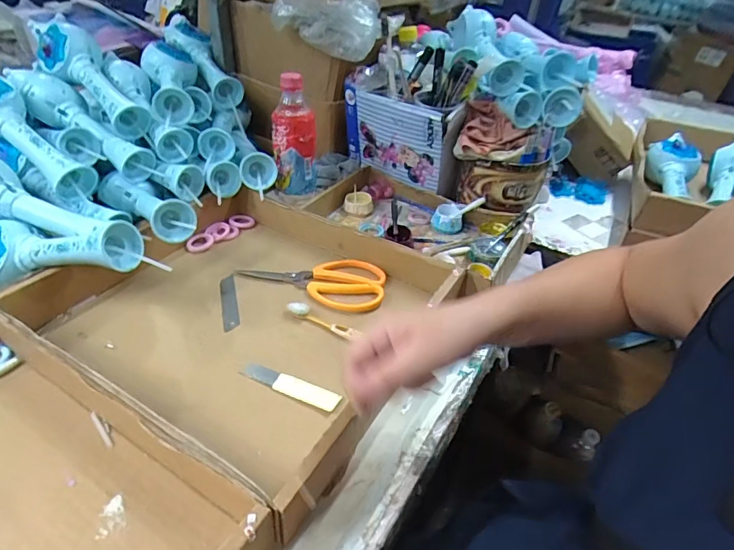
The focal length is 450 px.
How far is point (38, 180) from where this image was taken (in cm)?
55.1

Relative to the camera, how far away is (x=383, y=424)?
42.3cm

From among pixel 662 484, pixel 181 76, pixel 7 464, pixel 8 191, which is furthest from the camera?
pixel 181 76

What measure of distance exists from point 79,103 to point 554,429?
40.14 inches

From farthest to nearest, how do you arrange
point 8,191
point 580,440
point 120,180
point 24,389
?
point 580,440, point 120,180, point 8,191, point 24,389

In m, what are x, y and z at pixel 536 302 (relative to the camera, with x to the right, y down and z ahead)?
(0.134, 0.022, 0.357)

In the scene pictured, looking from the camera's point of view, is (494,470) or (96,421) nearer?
(96,421)

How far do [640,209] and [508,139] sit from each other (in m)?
0.208

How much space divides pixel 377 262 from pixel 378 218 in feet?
0.445

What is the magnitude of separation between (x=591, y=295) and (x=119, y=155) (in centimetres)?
57.0

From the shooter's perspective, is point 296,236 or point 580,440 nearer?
point 296,236

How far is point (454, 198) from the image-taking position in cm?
73.5

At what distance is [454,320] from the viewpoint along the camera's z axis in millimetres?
333

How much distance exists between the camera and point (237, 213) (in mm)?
690

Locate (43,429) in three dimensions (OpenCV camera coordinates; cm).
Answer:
(-28.0, 13.4, 39.0)

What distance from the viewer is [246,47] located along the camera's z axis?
2.425 ft

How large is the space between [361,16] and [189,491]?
0.600 meters

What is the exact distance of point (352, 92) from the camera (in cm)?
68.4

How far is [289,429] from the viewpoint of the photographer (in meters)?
0.409

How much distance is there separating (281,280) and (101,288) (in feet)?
0.692

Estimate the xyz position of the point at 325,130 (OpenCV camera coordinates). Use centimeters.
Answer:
(-6.9, -24.2, 75.3)

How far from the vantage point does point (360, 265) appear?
606 millimetres

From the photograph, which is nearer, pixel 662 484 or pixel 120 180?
pixel 662 484
